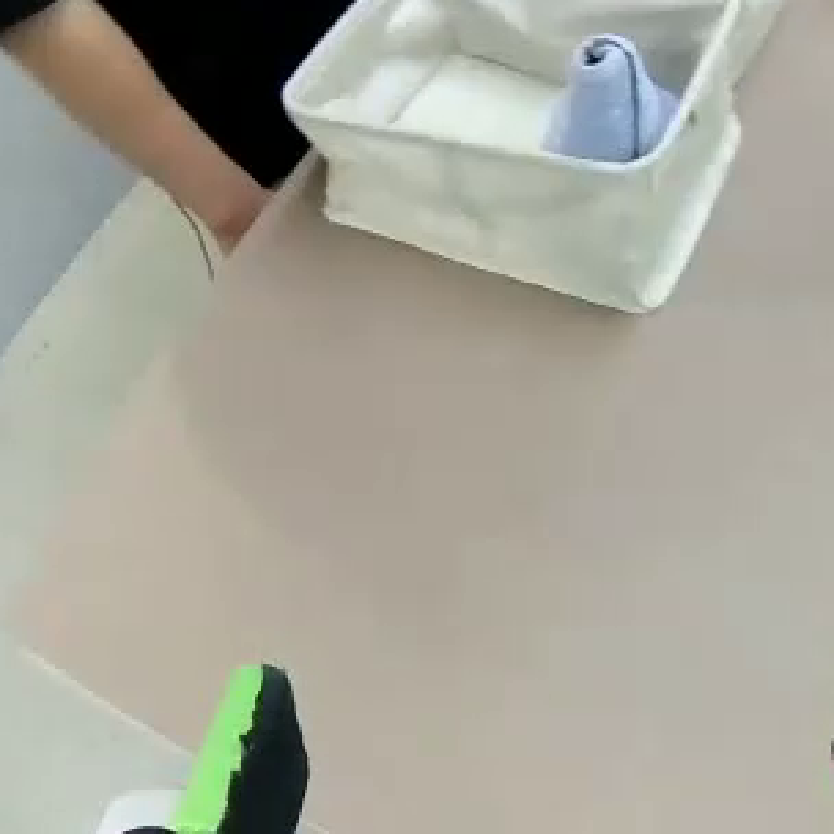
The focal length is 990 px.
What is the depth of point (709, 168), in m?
0.737
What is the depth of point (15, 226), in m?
2.023
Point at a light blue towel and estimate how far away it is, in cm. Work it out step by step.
Position in the image: (613, 116)
Edges: (596, 159), (636, 51)
Apparent span = √((636 - 596)² + (159 - 51)²) = 115 px
Actual span ≈ 7.0 cm
Distance from the camera = focal length × actual span / apparent span = 990 × 7.0 / 115 = 60.3 cm
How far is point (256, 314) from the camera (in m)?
0.713
